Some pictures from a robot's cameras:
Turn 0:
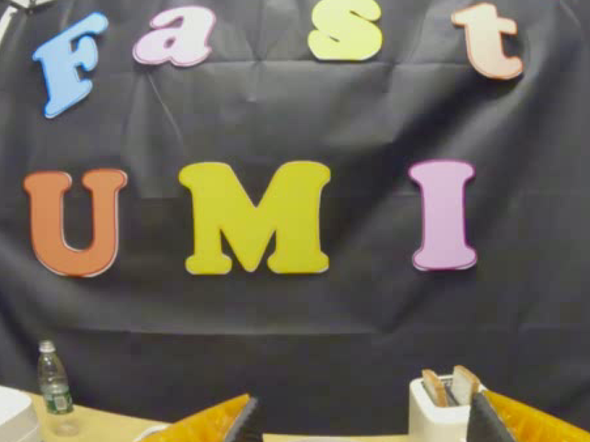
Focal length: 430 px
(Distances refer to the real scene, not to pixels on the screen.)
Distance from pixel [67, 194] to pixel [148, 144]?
27.3 cm
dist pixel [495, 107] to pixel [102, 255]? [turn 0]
111.6 cm
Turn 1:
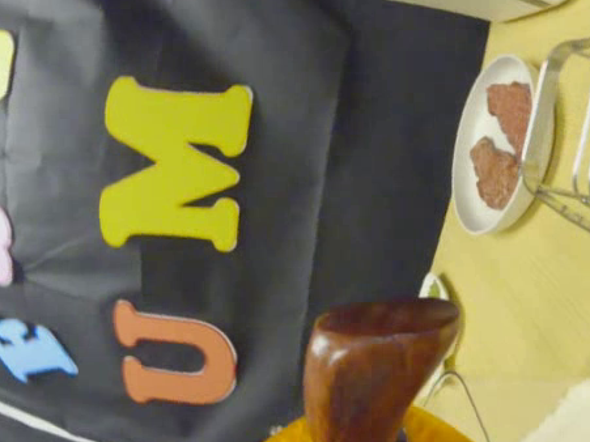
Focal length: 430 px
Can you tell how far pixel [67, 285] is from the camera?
90.2 cm
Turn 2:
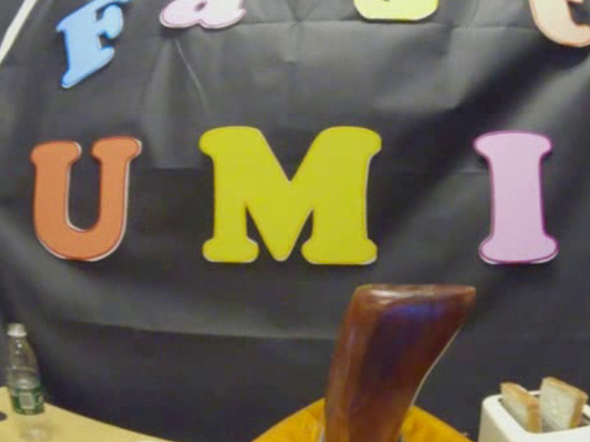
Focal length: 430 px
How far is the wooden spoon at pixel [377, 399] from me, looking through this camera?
8.7 cm
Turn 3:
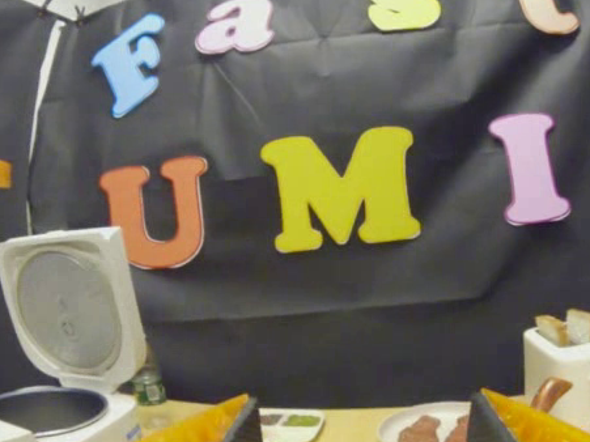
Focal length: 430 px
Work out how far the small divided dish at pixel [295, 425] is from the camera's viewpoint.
67.9 cm
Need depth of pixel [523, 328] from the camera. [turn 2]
72.3 cm
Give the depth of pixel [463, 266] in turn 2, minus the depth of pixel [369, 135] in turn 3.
-20.8 cm
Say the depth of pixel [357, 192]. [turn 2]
81.5 cm
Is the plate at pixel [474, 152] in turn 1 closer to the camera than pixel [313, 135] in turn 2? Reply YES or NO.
YES
